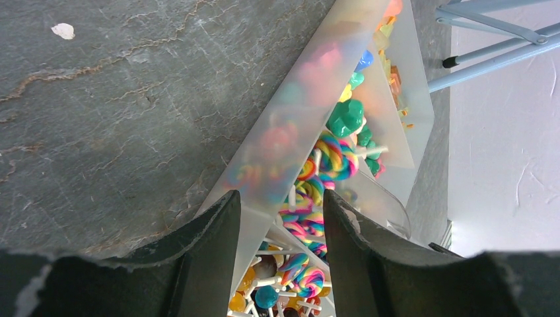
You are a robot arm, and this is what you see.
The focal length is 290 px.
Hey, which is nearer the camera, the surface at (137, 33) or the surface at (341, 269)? The surface at (341, 269).
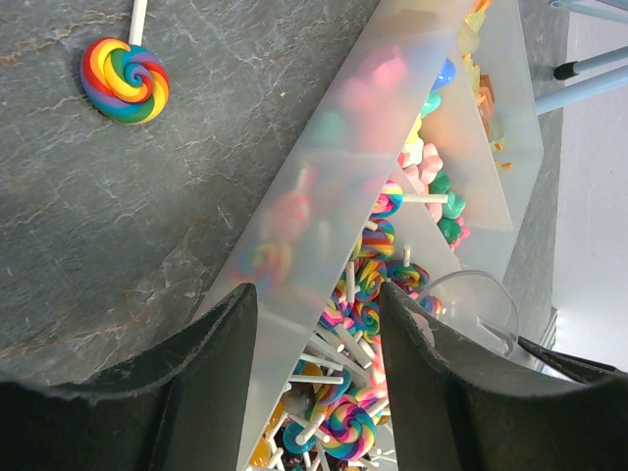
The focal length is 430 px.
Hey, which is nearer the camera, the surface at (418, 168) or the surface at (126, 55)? The surface at (126, 55).
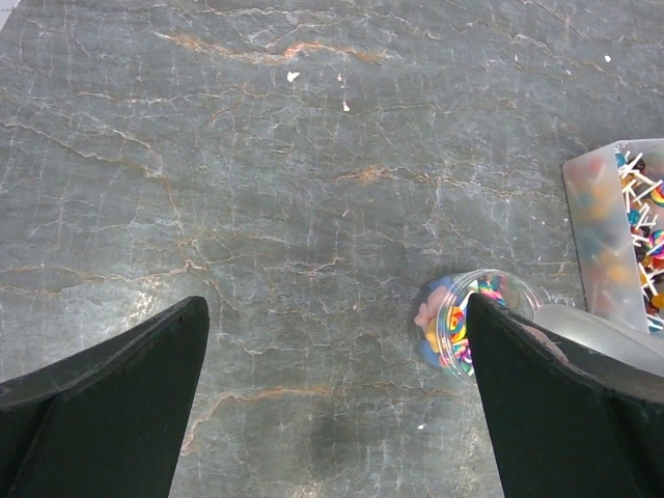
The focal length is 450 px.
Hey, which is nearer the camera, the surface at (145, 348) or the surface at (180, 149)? The surface at (145, 348).
